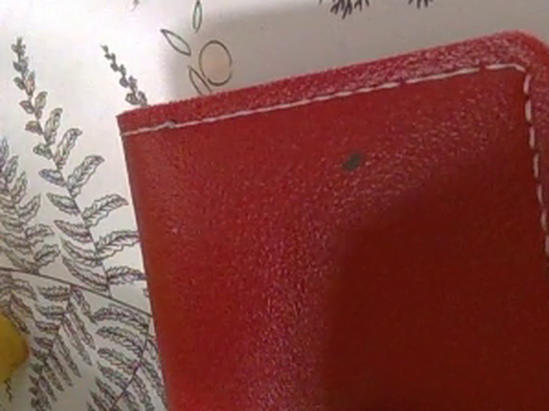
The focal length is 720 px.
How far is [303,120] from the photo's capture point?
8.7 cm

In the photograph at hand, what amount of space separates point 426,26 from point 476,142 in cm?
2.5

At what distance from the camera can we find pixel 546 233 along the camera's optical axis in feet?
0.24

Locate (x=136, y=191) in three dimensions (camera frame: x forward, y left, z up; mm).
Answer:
(109, 20, 2)

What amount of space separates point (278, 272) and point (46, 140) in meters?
0.08

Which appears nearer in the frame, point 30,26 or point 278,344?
point 278,344

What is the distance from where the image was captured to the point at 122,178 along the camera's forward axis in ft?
0.46

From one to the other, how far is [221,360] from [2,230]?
86mm

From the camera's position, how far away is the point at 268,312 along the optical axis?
9.8 centimetres

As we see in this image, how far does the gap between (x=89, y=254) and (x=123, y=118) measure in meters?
0.05

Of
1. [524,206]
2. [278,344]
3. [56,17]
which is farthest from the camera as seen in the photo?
[56,17]

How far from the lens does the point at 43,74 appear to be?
149mm

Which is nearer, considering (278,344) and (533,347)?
(533,347)

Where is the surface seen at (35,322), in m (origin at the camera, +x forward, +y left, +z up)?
(0.169, 0.055, -0.027)

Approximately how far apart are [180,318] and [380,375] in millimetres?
34

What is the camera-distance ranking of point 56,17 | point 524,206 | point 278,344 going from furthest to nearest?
point 56,17, point 278,344, point 524,206

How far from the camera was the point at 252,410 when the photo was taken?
0.345 ft

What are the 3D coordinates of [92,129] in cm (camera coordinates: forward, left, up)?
(14.2, 3.5, 1.5)

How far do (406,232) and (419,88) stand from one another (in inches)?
0.65

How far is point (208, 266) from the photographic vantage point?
0.10 meters

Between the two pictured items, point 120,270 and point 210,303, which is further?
point 120,270

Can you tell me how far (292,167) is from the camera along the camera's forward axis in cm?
8.9

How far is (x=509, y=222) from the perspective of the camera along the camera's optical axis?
7.5cm
